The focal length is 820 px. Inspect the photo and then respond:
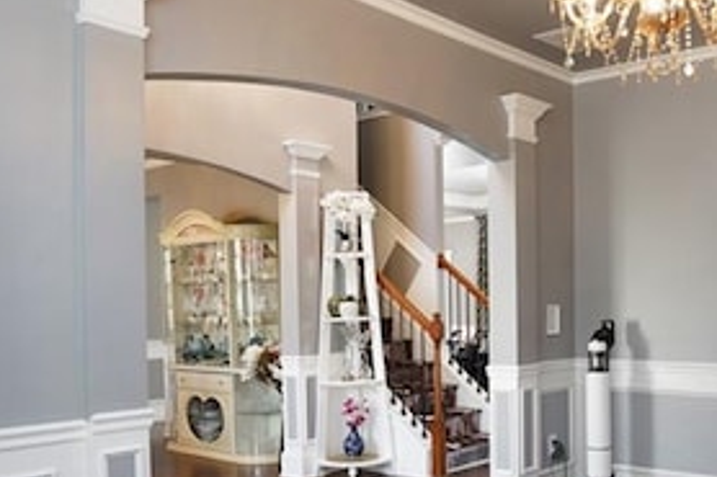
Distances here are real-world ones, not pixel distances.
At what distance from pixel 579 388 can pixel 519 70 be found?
2.09 m

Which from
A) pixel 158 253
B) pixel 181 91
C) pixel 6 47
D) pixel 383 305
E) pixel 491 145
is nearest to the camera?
pixel 6 47

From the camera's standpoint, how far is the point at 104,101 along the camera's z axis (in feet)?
10.3

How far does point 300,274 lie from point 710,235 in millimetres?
3184

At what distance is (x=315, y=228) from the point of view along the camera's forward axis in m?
6.84

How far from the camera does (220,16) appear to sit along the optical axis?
3569mm

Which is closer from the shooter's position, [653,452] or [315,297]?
[653,452]

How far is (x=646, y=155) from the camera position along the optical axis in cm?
506

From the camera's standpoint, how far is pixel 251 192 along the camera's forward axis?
7878 mm

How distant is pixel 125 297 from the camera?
123 inches

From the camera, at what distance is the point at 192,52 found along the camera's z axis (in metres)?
3.46

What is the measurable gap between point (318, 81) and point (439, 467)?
3.33 meters

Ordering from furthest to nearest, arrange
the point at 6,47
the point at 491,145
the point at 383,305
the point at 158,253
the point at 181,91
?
the point at 158,253, the point at 383,305, the point at 181,91, the point at 491,145, the point at 6,47

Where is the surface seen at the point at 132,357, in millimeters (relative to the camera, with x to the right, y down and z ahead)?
(-804, 445, 3138)

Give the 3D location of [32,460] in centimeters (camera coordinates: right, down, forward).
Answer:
(-107, 75, 288)

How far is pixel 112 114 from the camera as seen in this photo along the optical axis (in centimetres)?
316

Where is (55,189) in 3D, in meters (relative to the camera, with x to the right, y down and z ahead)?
(-1.01, -0.15, 3.05)

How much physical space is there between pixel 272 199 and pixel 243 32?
4.09 metres

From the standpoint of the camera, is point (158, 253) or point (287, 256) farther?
point (158, 253)

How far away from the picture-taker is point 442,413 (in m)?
6.13

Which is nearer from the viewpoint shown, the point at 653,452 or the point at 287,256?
the point at 653,452

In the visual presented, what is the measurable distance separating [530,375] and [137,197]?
2747 millimetres

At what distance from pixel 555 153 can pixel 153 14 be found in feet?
9.30
